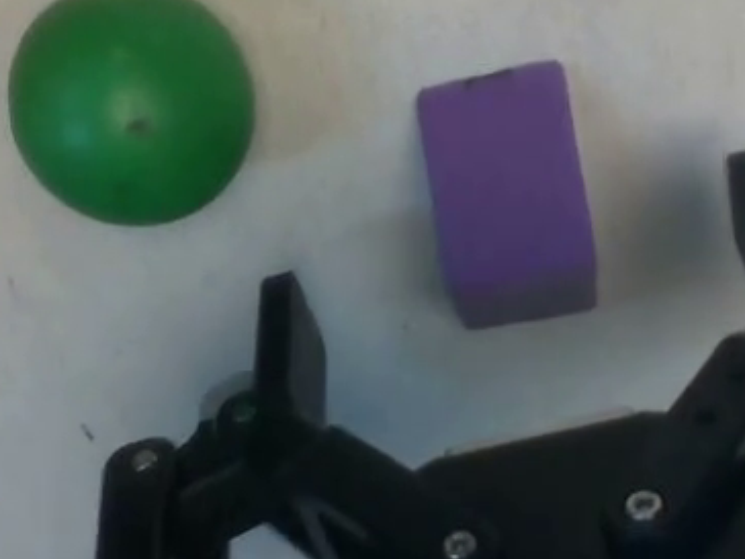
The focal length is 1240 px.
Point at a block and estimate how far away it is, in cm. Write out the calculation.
Position in the image: (504, 191)
Edge pixels: (487, 74), (528, 321)
Apparent size = sqrt((528 - 487)^2 + (321 - 74)^2) = 250 px
Real size ≈ 5.1 cm
Depth = focal length * real size / apparent size = 1240 * 5.1 / 250 = 25.3 cm
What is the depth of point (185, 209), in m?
0.233
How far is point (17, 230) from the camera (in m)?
0.271
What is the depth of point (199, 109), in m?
0.218
